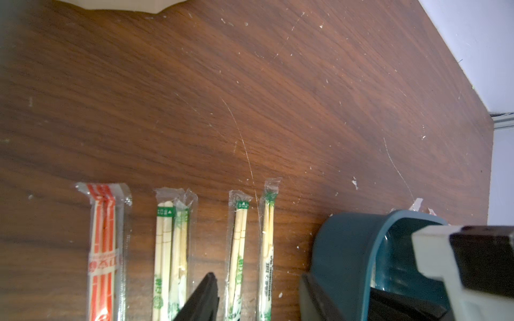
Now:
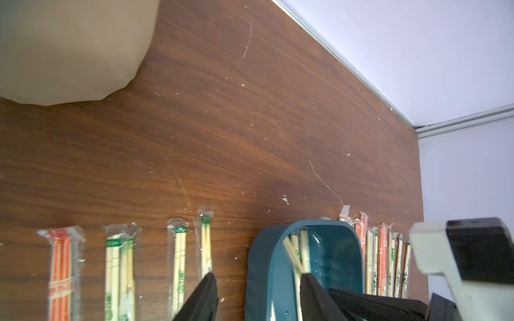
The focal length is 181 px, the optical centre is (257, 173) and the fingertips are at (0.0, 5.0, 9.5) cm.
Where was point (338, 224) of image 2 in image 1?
[431, 220]
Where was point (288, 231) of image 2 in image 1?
[389, 223]
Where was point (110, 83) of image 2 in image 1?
out of view
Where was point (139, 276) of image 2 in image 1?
[193, 257]
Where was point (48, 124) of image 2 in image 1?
[89, 39]
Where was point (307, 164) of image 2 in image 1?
[381, 142]
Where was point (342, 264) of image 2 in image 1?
[410, 268]
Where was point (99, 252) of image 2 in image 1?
[148, 222]
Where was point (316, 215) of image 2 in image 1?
[385, 206]
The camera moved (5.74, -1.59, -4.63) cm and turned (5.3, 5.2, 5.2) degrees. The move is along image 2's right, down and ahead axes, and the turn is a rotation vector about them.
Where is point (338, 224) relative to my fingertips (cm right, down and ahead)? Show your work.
Match in image 1: (431, 220)
Lens distortion: small
Without the rotation = (431, 220) rotated by (-5.3, -5.2, -5.2) degrees = (409, 219)
Shift in x = 409 - 338 = 71 px
Pixels from centre = 409 - 257 = 152 px
Depth = (focal length × move right - pixels from centre × move ahead) / shift = (181 × 5.74 - 152 × (-4.63)) / 71 = (1038.94 - (-703.76)) / 71 = 1742.7 / 71 = 24.5 cm
Right of the camera ≈ 11.0 cm
Down from the camera ≈ 6.5 cm
Offset = (right, down, depth) - fingertips = (11.0, 6.5, 24.5) - (0.0, 5.0, 9.5) = (11.0, 1.5, 15.0) cm
Is that point where the fingertips would close? no
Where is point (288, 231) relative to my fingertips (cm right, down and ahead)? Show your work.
Match in image 1: (389, 223)
Lens distortion: small
Without the rotation = (389, 223) rotated by (-5.3, -5.2, -5.2) degrees = (373, 227)
Shift in x = 373 - 288 = 85 px
Pixels from centre = 373 - 257 = 116 px
Depth = (focal length × move right - pixels from centre × move ahead) / shift = (181 × 5.74 - 116 × (-4.63)) / 85 = (1038.94 - (-537.08)) / 85 = 1576.02 / 85 = 18.5 cm
Right of the camera ≈ 3.2 cm
Down from the camera ≈ 5.6 cm
Offset = (right, down, depth) - fingertips = (3.2, 5.6, 18.5) - (0.0, 5.0, 9.5) = (3.2, 0.6, 9.0) cm
Is that point where the fingertips would close? no
